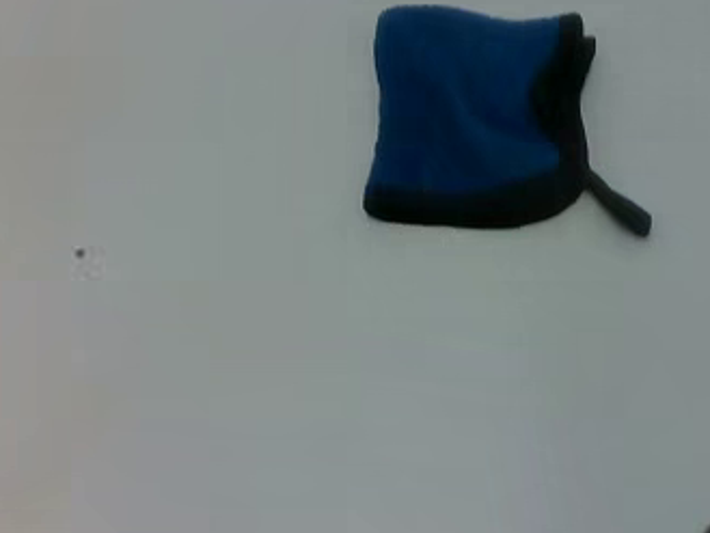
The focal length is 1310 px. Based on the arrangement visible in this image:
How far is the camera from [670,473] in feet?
1.67

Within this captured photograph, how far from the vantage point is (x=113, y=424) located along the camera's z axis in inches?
22.05

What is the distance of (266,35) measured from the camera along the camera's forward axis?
26.40 inches

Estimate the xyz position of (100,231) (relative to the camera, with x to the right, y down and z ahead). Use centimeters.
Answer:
(-11.6, -1.6, 61.7)

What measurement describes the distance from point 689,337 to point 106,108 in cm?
30.5

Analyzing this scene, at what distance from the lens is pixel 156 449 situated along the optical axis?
551 millimetres

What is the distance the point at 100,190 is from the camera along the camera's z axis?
24.79 inches

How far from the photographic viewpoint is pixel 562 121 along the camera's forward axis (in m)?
0.60

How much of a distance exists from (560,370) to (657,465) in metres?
0.06

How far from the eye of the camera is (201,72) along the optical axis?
66.2 centimetres

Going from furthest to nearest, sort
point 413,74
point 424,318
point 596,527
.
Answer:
point 413,74 → point 424,318 → point 596,527

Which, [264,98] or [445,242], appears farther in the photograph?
[264,98]

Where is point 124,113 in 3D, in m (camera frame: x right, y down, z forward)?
(-0.112, -0.075, 0.654)

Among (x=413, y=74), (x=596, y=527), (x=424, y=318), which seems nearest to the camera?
(x=596, y=527)

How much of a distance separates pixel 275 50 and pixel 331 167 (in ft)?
0.27

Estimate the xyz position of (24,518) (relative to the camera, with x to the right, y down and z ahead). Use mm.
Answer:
(-131, 101, 542)

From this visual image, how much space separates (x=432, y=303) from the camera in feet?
1.87

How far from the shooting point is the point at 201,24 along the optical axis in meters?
0.68

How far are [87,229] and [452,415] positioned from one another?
197 mm

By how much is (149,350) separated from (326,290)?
8.0 cm
